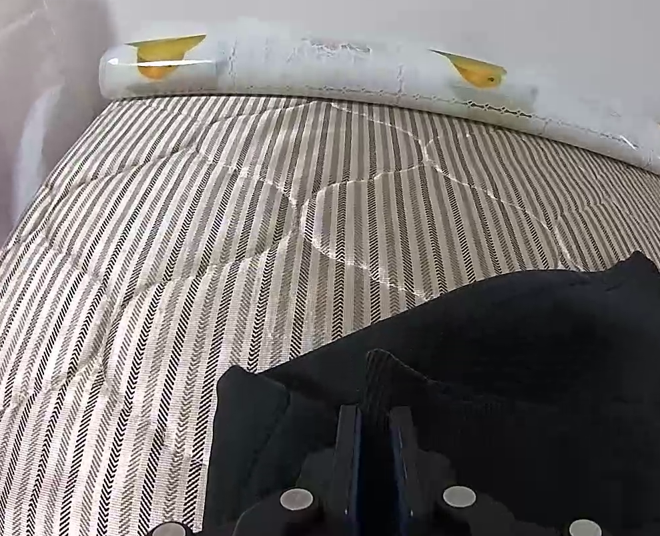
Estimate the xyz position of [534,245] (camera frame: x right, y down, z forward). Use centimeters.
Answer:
(11.1, -1.4, 20.4)

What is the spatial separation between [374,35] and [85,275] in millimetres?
275

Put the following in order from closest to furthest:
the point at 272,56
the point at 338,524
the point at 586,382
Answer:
the point at 338,524 < the point at 586,382 < the point at 272,56

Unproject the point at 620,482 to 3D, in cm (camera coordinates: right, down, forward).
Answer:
(11.8, 8.6, 11.9)

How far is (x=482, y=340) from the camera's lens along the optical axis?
0.14 meters

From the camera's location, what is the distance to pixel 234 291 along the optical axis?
0.550 feet

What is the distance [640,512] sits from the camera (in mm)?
109

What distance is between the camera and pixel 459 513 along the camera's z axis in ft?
0.22

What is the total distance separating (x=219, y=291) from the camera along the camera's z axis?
0.17m

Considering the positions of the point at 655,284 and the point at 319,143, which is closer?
the point at 655,284

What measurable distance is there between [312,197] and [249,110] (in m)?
0.11

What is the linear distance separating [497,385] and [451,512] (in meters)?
0.08

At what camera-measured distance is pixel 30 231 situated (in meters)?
0.19

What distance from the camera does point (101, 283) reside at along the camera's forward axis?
16.7cm

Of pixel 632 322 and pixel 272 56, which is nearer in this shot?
pixel 632 322

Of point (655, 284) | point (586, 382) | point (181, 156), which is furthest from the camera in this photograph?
point (181, 156)

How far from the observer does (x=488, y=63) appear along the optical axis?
298mm

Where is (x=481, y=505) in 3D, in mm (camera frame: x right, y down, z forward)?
(30, 48, 69)

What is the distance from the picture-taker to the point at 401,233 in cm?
19.8

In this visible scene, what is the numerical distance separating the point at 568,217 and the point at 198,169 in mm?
226

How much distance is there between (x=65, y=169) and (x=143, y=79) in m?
0.10

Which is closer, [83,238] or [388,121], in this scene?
[83,238]

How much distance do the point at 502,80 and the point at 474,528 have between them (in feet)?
1.03
